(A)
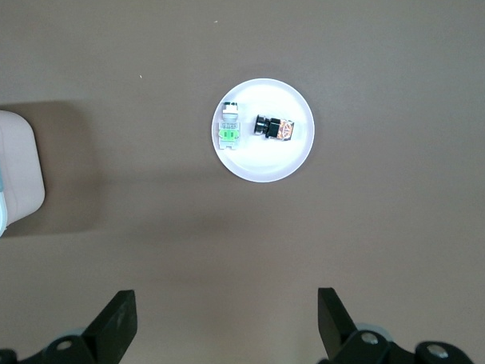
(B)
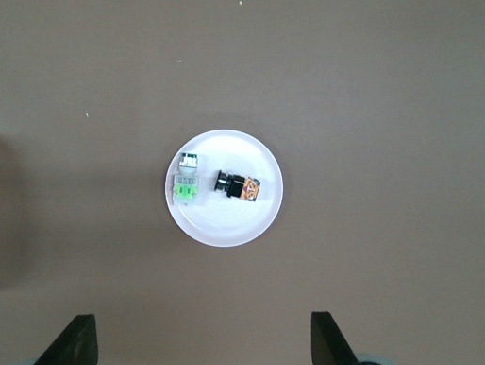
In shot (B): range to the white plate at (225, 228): 59.4 centimeters.
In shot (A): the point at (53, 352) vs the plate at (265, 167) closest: The point at (53, 352).
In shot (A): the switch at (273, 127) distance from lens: 55.0 centimeters.
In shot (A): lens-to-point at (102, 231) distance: 62.3 centimeters.
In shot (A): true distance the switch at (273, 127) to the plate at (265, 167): 7.7 centimeters.
